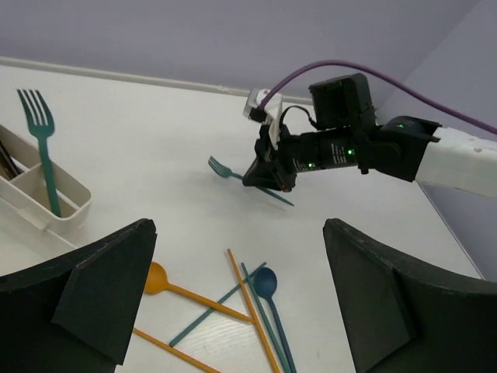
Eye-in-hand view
- Suppose someone stood far beyond both objects, looking straight back toward the camera. Which would be farther from them, the teal fork at (39,116) or the dark blue spoon at (265,279)?
- The teal fork.
- If you're looking at the teal fork at (39,116) in the image and want to look at the orange spoon at (158,283) next, which way do you shift your gaze, right or left?
- Right.
- In a camera frame with z pointing forward, is the z-offset from the dark blue spoon at (265,279) to the teal fork at (39,116) positive or negative?
- Negative.
- If a robot mixed up left and right and fetched what it thought was the right one of the teal fork at (39,116) and the dark blue spoon at (265,279) in this image, which would it bring, the teal fork at (39,116) or the dark blue spoon at (265,279)?
- The teal fork.
- Would sliding the orange spoon at (158,283) a little leftward in the image bring it nearer to the dark blue spoon at (265,279)?
- No.
